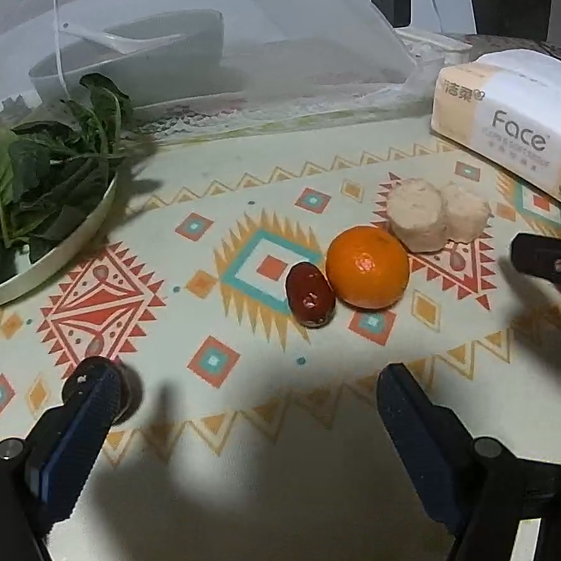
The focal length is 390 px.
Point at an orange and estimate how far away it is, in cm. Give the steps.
Location: (366, 260)
Edges: (367, 225), (367, 309)
Apparent size = 309 − 225 = 84 px
Physical size ≈ 3.5 cm
Distance = focal length × physical size ÷ apparent size = 390 × 3.5 ÷ 84 = 16.2 cm
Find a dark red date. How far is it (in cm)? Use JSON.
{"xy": [310, 294], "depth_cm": 15.8}
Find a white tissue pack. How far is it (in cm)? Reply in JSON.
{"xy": [516, 107], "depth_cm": 18.8}
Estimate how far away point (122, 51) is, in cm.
33.8
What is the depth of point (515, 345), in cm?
14.2
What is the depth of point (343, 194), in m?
0.227
